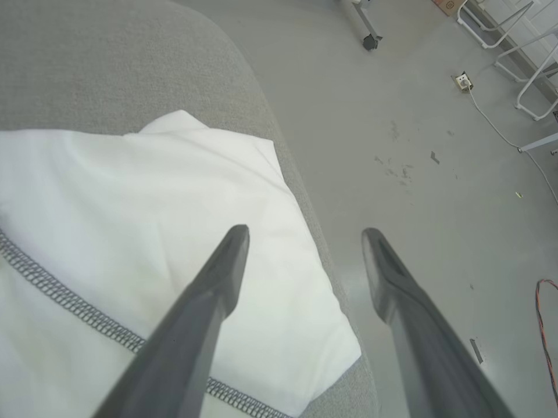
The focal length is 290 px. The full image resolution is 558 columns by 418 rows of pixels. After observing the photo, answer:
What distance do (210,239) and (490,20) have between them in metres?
2.997

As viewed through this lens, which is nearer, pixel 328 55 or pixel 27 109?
pixel 27 109

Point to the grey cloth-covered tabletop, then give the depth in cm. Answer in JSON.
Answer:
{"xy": [67, 57], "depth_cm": 21.4}

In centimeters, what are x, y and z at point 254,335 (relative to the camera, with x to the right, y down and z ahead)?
(-1.4, 7.7, 17.4)

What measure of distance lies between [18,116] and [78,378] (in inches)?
6.27

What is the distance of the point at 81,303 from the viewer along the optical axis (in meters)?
0.146

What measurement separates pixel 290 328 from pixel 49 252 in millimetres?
138

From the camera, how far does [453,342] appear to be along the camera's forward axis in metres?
0.061

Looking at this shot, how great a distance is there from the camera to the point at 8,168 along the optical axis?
0.138 m

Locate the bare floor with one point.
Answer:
[444,175]

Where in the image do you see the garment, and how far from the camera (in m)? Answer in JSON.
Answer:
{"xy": [125, 220], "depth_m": 0.164}

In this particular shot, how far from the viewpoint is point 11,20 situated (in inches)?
8.12

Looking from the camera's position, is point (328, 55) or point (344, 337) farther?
point (328, 55)

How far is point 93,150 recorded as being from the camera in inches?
6.53

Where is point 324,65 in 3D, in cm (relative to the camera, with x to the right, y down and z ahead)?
(16.6, -52.4, 103.3)

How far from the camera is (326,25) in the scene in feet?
3.797

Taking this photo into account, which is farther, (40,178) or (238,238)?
(40,178)

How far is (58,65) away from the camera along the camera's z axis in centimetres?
20.8

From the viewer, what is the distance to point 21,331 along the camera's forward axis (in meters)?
0.143

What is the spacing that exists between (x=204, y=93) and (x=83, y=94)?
97 millimetres
